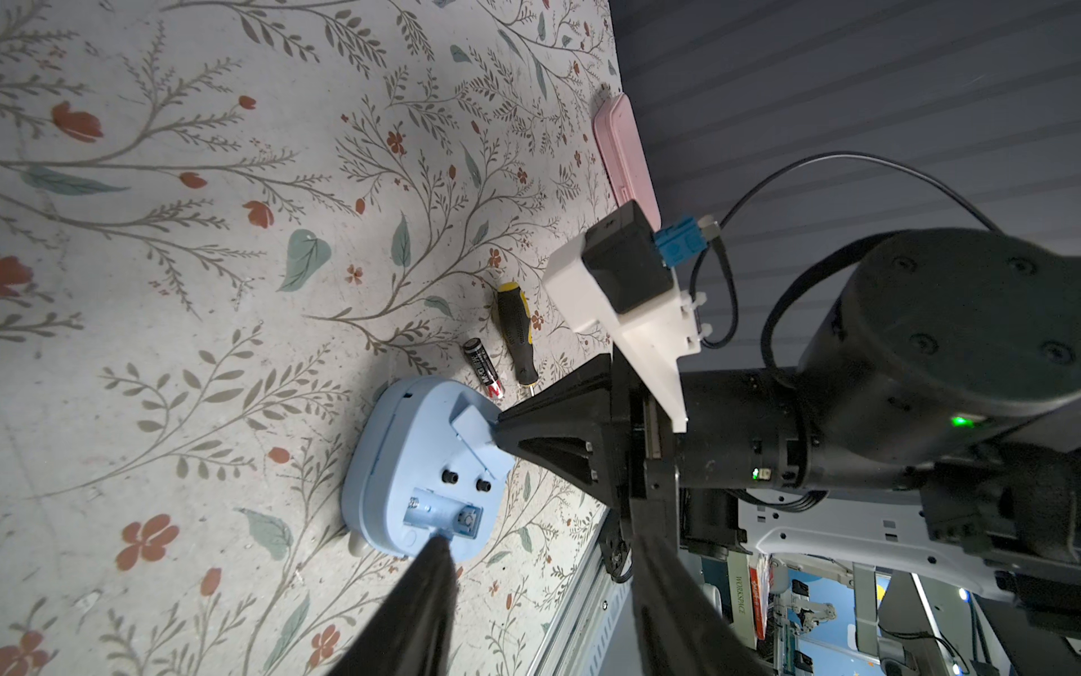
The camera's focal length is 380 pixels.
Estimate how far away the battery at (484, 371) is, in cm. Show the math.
Physical span ≈ 4.9 cm
Opposite edges: (469, 339), (498, 399)
Span in the image = √((498 − 469)² + (399 − 339)²) = 67 px
Distance = focal length × physical span ÷ span in the image = 380 × 4.9 ÷ 67 = 27.8 cm
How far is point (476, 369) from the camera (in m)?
0.278
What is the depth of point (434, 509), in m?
0.207
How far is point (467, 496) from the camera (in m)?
0.219
